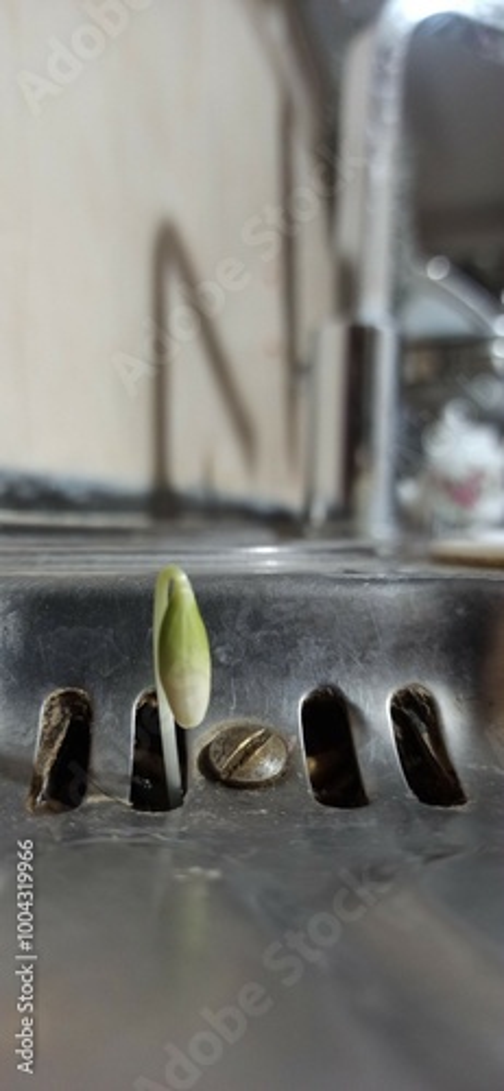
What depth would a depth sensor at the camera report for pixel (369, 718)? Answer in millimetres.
186 mm
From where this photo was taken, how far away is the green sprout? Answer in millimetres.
163 mm
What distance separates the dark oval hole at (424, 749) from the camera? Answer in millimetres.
187 mm
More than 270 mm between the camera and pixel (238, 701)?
no
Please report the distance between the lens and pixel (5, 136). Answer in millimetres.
257 mm
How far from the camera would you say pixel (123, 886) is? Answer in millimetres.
146 mm
